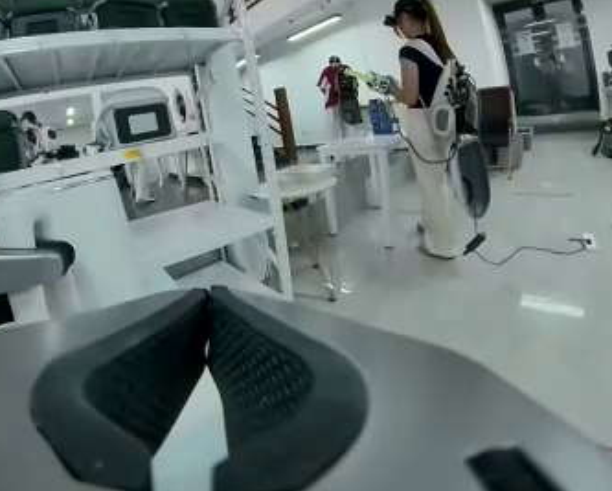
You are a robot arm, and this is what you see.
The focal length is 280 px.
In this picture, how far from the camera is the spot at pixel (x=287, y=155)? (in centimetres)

420.8 centimetres

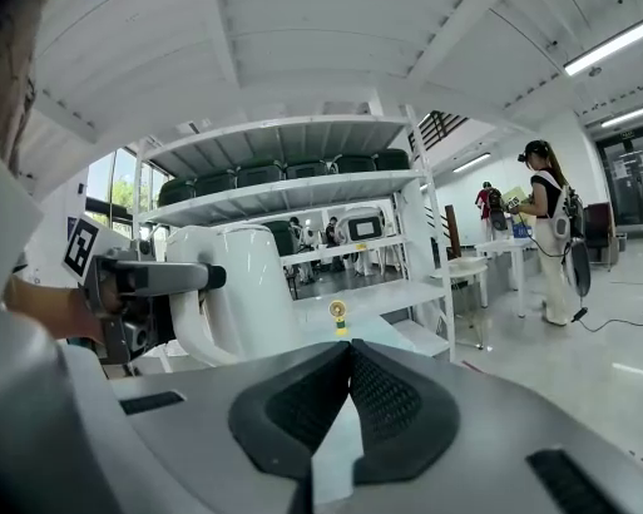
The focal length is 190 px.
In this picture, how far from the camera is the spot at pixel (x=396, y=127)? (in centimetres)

121.3 centimetres

